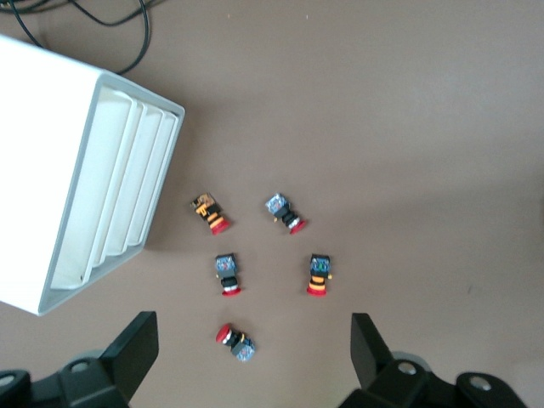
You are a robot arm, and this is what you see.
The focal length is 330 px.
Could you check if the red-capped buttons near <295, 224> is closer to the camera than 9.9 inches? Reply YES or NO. NO
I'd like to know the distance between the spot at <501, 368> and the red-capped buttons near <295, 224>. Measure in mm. roughly 528 millimeters
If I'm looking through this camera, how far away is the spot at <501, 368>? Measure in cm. roughly 67.4 centimeters
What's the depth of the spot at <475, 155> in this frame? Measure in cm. roughly 61.2 centimeters
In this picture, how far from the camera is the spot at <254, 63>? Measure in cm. roughly 60.1 centimeters
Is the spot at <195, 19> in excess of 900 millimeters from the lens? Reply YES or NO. NO
